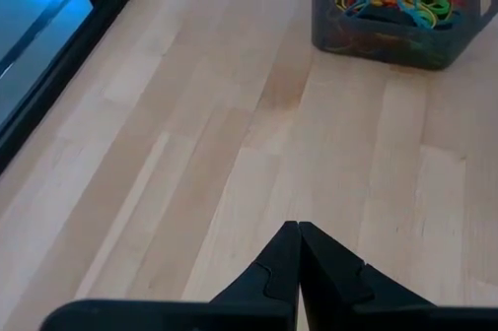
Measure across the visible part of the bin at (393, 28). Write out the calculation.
Actual size ≈ 18.1 cm
Opposite edges: (312, 34), (476, 34)
Size in the image = 476 - 312 = 164 px
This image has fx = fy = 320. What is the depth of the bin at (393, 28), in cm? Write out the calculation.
Distance from the camera = focal length × actual size / size in the image = 320 × 18.1 / 164 = 35.3 cm
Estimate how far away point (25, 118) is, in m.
0.358
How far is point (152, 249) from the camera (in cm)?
30.3
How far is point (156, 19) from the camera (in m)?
0.444
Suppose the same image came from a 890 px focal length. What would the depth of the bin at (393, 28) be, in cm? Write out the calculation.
Distance from the camera = focal length × actual size / size in the image = 890 × 18.1 / 164 = 98.2 cm
